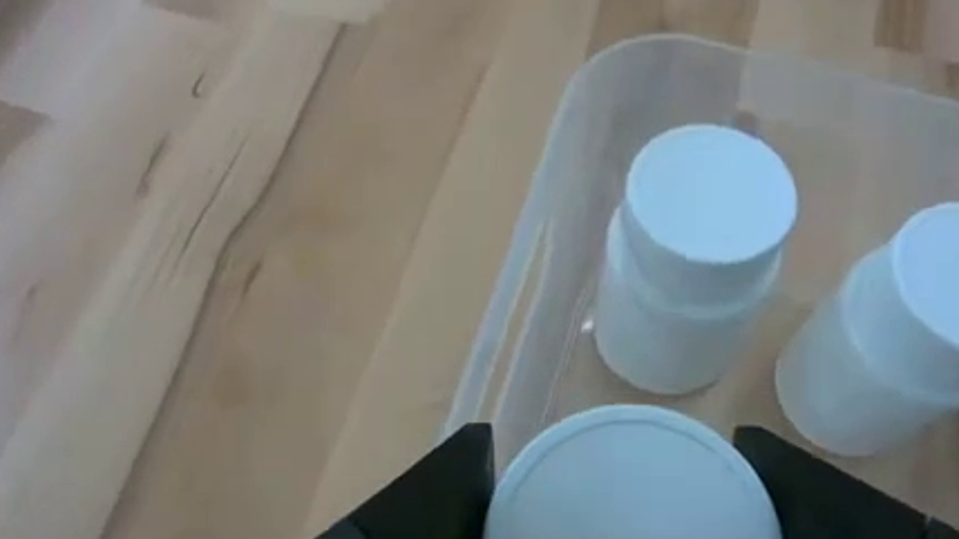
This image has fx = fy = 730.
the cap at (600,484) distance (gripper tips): 2.1cm.
